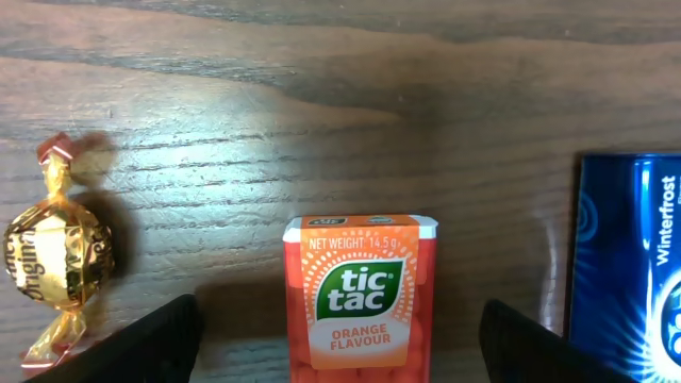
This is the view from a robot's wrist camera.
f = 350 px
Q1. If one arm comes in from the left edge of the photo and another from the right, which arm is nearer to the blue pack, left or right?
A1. right

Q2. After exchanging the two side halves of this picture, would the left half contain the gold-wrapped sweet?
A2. no

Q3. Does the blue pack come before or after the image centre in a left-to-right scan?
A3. after

